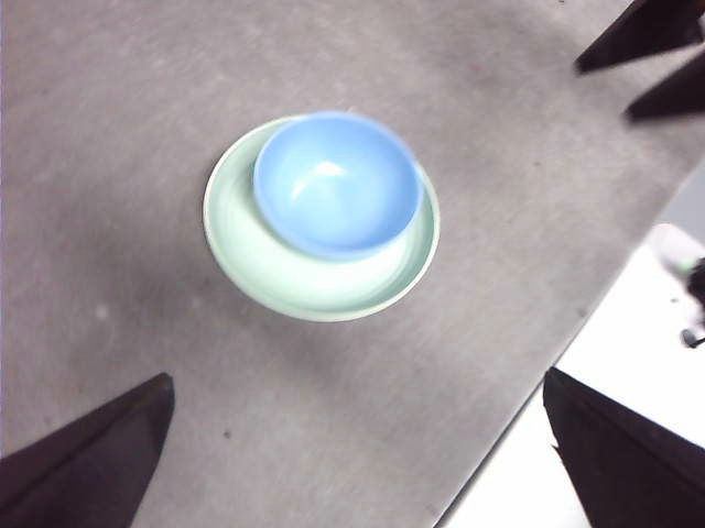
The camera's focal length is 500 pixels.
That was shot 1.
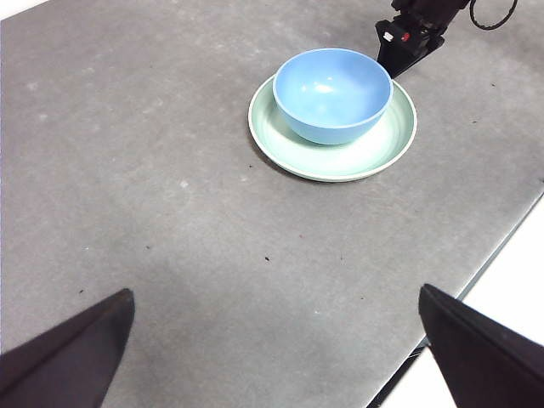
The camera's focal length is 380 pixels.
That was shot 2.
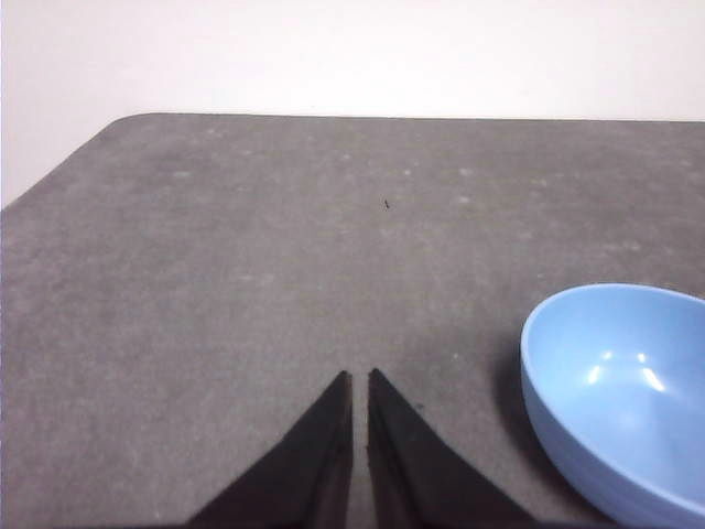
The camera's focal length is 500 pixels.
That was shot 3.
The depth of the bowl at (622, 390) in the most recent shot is 10.7 in.
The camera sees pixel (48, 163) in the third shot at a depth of 28.3 in.
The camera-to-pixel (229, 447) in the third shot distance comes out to 9.6 in.
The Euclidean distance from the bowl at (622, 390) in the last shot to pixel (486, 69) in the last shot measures 20.7 in.
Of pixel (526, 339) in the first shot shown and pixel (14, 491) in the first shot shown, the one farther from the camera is pixel (526, 339) in the first shot shown.
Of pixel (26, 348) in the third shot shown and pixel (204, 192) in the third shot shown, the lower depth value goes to pixel (26, 348) in the third shot shown.
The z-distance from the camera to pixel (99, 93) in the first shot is 18.3 in.
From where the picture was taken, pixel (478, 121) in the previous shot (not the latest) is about 19.0 in away.
